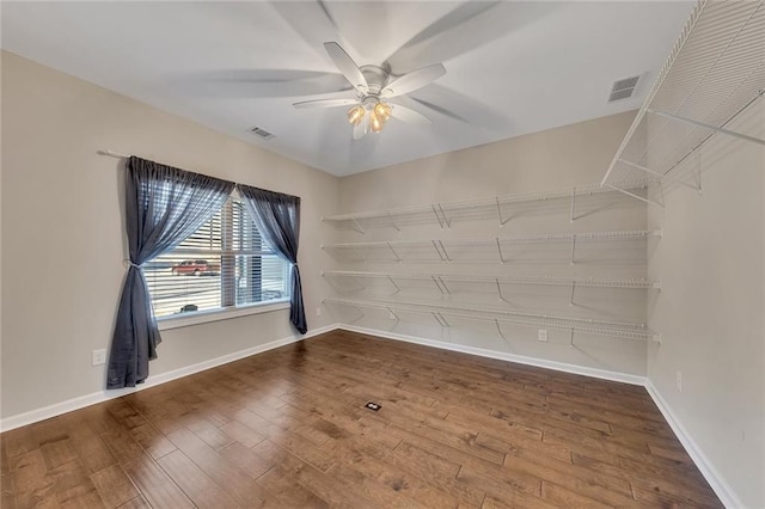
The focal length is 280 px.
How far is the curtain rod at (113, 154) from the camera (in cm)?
235.9
